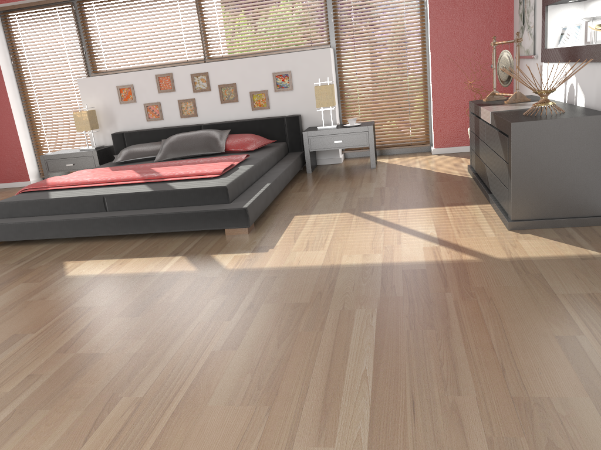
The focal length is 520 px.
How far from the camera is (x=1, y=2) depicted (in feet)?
19.3

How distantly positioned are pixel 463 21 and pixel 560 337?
4163mm

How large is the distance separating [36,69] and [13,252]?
352 centimetres

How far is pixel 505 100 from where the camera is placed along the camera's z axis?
4.10 meters

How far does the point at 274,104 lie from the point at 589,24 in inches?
118

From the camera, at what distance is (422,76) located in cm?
554

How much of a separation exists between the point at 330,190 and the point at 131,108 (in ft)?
9.21

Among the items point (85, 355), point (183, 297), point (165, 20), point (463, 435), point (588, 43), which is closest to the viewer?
point (463, 435)

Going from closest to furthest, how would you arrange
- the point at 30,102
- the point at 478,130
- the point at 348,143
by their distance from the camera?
the point at 478,130 → the point at 348,143 → the point at 30,102

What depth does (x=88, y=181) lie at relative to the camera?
410 cm

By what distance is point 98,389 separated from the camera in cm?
183

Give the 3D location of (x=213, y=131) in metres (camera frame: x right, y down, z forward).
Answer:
(-0.86, -0.93, 5.16)

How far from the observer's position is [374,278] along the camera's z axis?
252 cm

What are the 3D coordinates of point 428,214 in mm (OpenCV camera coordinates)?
(847, -72, 3454)

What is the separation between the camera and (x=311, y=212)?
150 inches

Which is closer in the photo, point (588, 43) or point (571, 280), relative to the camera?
point (571, 280)

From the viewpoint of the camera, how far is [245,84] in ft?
18.4

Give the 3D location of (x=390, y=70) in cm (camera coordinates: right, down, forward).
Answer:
(96, -165, 556)

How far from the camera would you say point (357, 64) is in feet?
18.4

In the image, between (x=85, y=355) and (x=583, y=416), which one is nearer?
(x=583, y=416)

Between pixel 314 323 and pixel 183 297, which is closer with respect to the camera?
pixel 314 323

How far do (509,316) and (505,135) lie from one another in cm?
141

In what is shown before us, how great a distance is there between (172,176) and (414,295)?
232 centimetres
